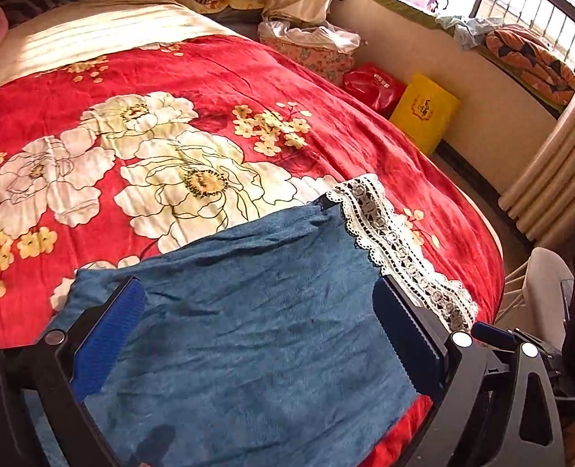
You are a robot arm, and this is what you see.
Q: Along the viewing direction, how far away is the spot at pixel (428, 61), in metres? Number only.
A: 1.191
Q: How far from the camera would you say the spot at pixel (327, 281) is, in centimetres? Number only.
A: 22.4
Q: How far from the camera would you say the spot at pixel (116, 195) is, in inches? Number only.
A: 9.0
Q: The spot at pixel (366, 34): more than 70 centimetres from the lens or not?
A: Yes.
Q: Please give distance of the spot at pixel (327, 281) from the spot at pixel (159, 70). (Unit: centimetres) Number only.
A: 42.8
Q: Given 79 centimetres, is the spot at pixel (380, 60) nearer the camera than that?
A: No.
